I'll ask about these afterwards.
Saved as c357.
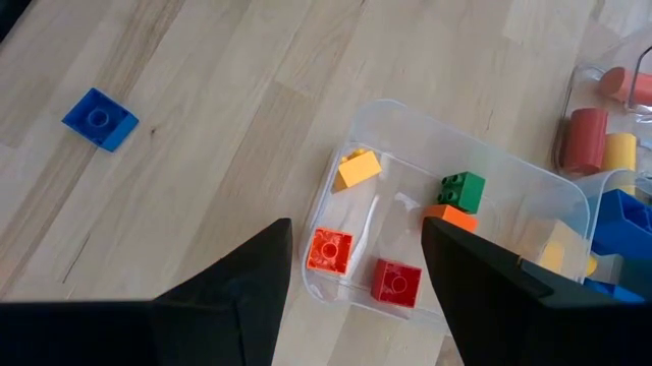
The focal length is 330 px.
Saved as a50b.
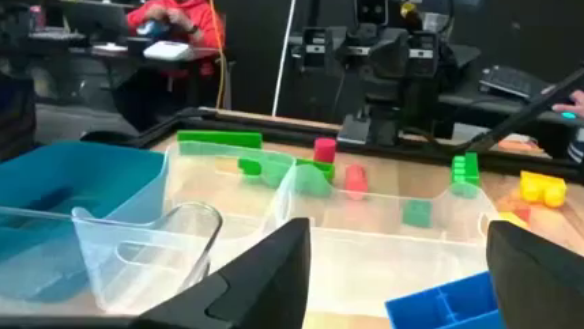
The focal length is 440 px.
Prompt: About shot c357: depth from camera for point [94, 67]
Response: About 258 millimetres.

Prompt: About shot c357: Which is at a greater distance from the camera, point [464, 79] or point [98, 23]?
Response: Point [464, 79] is further.

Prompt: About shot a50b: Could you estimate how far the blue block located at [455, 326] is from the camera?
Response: Depth: 227 millimetres.

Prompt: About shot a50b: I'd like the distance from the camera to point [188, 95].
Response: Approximately 2555 millimetres.

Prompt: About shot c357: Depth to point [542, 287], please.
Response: Approximately 62 millimetres.

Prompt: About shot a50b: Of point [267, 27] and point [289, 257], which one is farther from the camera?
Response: Point [267, 27] lies farther out.

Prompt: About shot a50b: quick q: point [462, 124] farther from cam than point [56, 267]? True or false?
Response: true

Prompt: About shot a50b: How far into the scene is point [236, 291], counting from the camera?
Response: Point [236, 291] sits about 69 millimetres away.

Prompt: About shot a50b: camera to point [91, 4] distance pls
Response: Close to 2726 millimetres.

